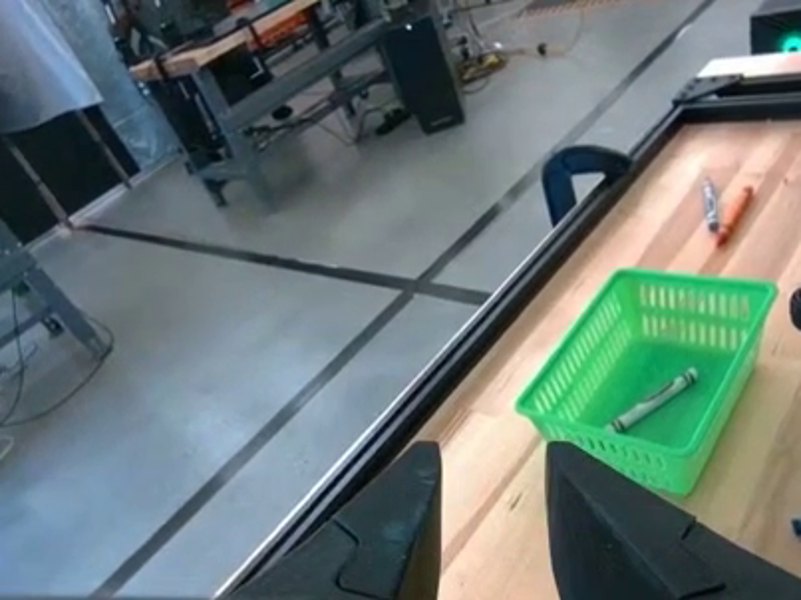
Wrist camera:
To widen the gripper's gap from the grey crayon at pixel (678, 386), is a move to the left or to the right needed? left
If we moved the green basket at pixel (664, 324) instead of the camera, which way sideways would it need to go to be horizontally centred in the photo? left
